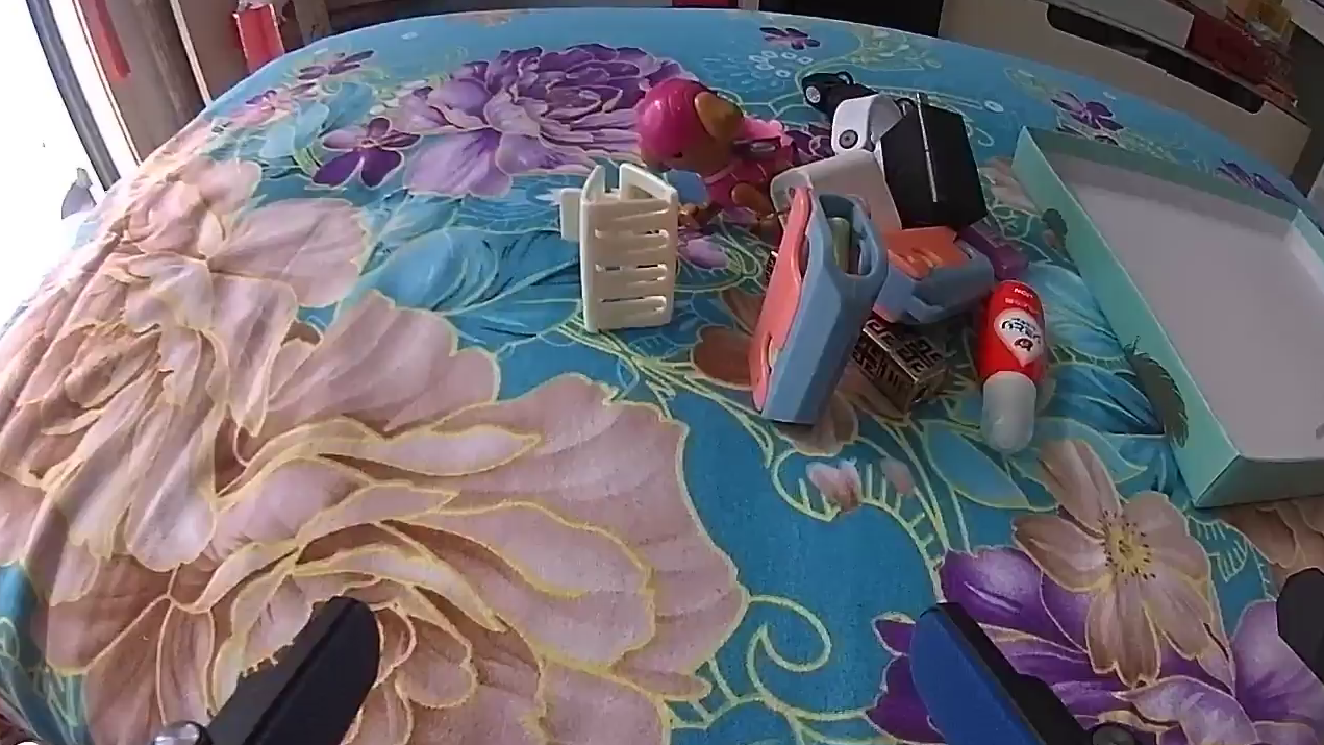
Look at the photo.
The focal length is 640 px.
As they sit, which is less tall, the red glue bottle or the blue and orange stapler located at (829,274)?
The red glue bottle.
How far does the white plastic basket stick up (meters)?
0.050 metres.
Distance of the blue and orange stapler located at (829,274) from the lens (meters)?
0.150 metres.
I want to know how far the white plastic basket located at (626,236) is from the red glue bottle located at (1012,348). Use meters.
0.136 metres.
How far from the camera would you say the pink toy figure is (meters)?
0.223 metres.
